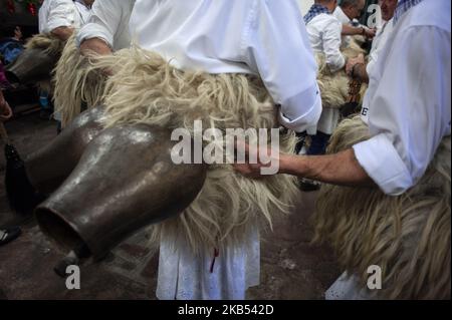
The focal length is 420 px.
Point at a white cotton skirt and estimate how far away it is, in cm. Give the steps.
Position in the image: (202, 273)
Endpoints: (159, 274), (259, 265)
Size in the image = √((259 - 159)² + (274 - 265)²) = 100 px
True size ≈ 31.8 cm
Depth = focal length · true size / size in the image = 420 · 31.8 / 100 = 133.6 cm
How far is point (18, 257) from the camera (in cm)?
196.3
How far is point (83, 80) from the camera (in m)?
1.503
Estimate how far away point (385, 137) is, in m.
0.912
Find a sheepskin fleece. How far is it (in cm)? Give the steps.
Position in the image: (391, 226)
Endpoints: (330, 141), (443, 298)
Size in the image = √((443 - 330)² + (298 - 141)²) = 193 px
True size ≈ 44.6 cm
Depth = focal length · true size / size in the image = 420 · 44.6 / 193 = 97.1 cm
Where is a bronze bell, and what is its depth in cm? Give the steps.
Position in the image: (120, 189)
Endpoints: (43, 231), (202, 165)
Size in the image = √((202 - 43)² + (231 - 165)²) = 172 px
True size ≈ 36.8 cm
Depth = focal length · true size / size in the image = 420 · 36.8 / 172 = 89.9 cm
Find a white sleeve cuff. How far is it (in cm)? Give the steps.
Position in the image: (384, 165)
Endpoints: (365, 141), (405, 191)
Size in the image = √((405 - 365)² + (191 - 141)²) = 64 px
True size ≈ 13.9 cm
Depth = focal length · true size / size in the image = 420 · 13.9 / 64 = 91.2 cm
